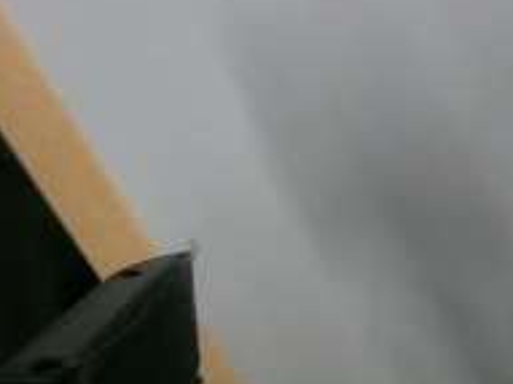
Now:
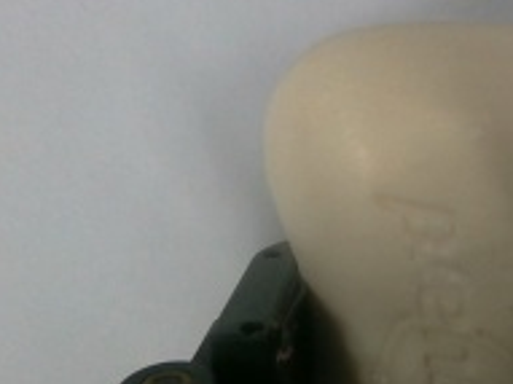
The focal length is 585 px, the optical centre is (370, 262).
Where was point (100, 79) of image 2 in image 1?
out of view
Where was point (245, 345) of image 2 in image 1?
on the gripper
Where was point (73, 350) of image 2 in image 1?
out of view
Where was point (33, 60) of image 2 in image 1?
out of view
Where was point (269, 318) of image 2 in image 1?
on the gripper
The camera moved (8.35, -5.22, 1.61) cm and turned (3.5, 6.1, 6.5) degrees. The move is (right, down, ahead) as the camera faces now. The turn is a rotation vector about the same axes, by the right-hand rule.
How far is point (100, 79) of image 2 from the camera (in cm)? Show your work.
Same point in image 1: out of view, so can't triangulate
Depth by eye ~ 10.5 cm
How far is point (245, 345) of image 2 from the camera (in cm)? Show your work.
Same point in image 1: it moves with the camera, so can't triangulate
Depth by eye ~ 6.5 cm
